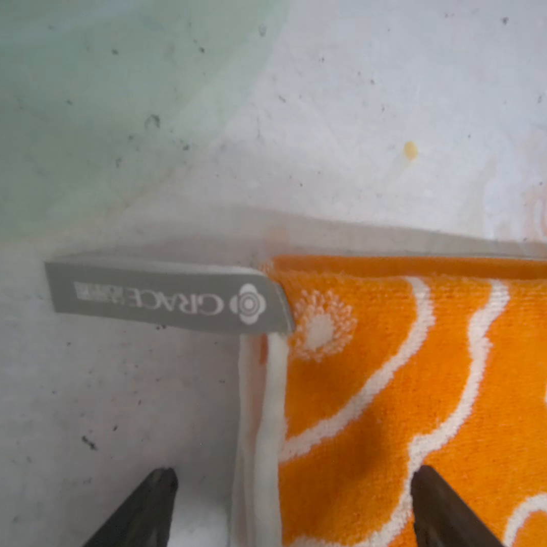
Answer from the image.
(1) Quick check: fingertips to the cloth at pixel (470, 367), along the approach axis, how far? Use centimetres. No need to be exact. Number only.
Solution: 3
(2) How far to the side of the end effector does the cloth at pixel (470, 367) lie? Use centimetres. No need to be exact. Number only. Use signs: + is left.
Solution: -6
